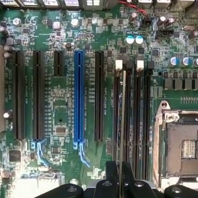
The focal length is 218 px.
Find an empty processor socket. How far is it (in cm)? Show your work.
Pixel: (189, 146)
Endpoints: (189, 177), (190, 122)
Size in the image = √((190 − 189)² + (177 − 122)²) = 55 px
Actual size ≈ 5.9 cm
Depth = focal length × actual size / size in the image = 218 × 5.9 / 55 = 23.4 cm
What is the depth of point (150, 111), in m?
0.23
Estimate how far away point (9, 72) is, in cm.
22.0
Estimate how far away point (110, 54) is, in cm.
22.3
